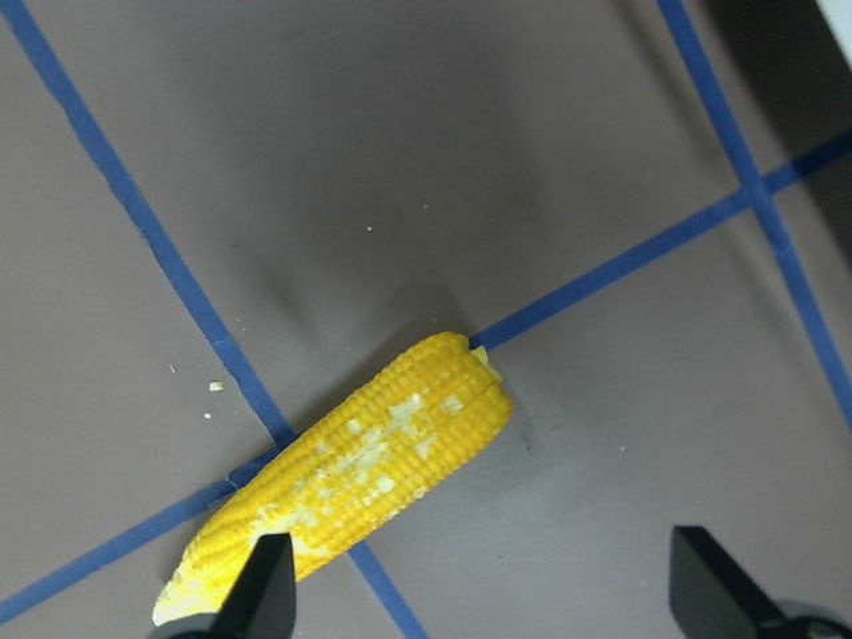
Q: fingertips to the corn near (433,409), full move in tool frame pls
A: left 1.2 cm, up 1.5 cm and forward 7.8 cm
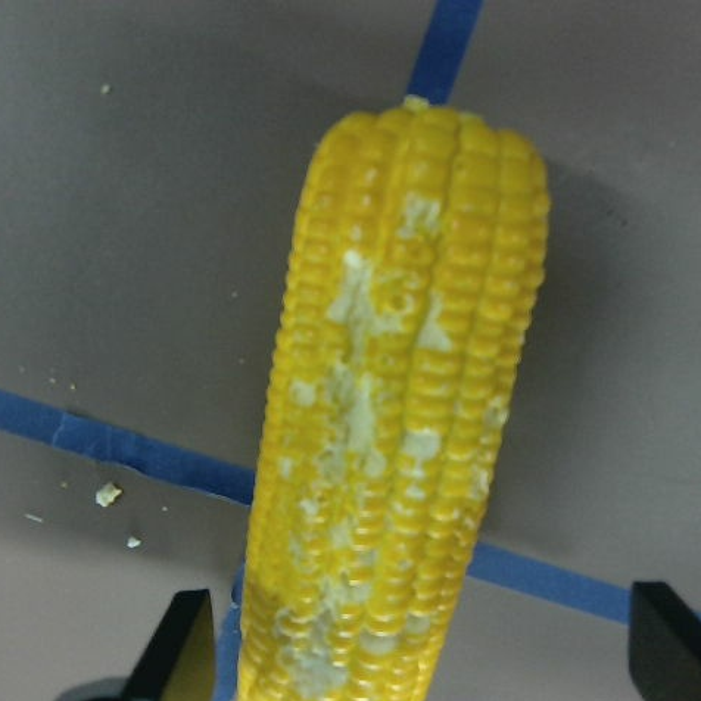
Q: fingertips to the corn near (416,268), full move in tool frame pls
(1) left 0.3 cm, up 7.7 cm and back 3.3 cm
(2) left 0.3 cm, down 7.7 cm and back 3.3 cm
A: (1)
